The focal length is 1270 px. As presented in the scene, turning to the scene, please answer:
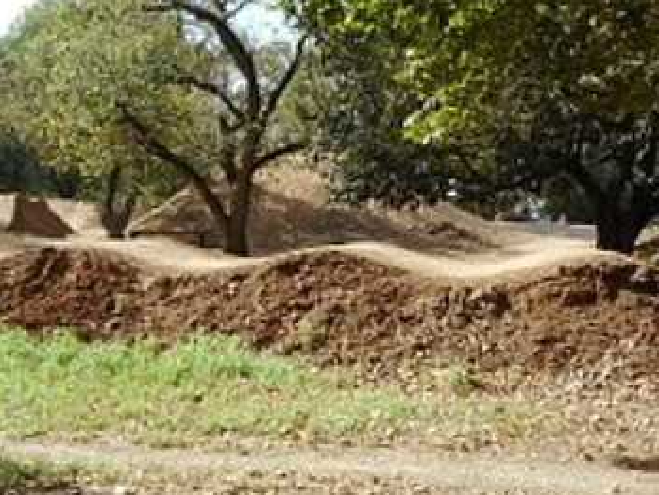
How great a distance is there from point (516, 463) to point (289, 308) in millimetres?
4744

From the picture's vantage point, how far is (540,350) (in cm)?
1170

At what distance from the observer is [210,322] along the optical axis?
12783 mm

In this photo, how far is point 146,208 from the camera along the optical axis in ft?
124

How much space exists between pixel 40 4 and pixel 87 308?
78.5ft

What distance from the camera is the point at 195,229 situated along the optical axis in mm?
29531

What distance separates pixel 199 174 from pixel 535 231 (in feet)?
49.4

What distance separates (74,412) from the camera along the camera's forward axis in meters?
9.29

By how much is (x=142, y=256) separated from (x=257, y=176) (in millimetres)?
16790

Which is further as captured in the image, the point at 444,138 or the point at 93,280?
the point at 444,138

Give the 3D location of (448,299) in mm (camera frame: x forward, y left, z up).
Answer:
(12291, -1102, -479)

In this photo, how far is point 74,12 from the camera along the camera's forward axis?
79.5 ft

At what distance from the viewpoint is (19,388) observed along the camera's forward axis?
33.5 feet

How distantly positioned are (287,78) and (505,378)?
1376 centimetres

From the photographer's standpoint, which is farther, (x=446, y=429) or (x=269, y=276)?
(x=269, y=276)

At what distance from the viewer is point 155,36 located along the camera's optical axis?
75.3 feet

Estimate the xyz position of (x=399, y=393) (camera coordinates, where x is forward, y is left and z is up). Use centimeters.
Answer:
(1071, -55, -119)

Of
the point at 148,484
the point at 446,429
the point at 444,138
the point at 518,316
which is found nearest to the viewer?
the point at 148,484

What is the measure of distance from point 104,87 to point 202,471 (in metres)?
16.6

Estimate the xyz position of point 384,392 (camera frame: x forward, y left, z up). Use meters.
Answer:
(10.77, -0.43, -1.19)

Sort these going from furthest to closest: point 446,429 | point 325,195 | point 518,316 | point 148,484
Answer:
1. point 325,195
2. point 518,316
3. point 446,429
4. point 148,484

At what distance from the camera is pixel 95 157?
24290 mm

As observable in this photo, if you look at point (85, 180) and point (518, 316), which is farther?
point (85, 180)
